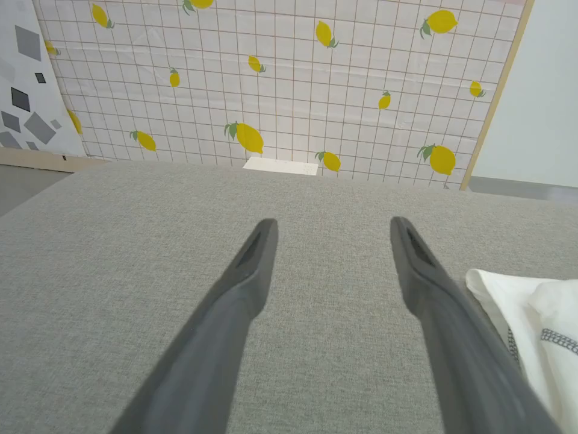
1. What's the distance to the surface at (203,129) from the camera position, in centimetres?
Its depth is about 94.8 cm.
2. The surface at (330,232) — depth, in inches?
That's 11.9 in.
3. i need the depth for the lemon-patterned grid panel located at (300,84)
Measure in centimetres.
About 81.3 cm from the camera.
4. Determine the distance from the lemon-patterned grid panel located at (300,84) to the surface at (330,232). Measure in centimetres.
63.9 cm
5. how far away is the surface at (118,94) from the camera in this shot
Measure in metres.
It's 0.930 m away.
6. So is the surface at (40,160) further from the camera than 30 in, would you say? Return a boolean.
true
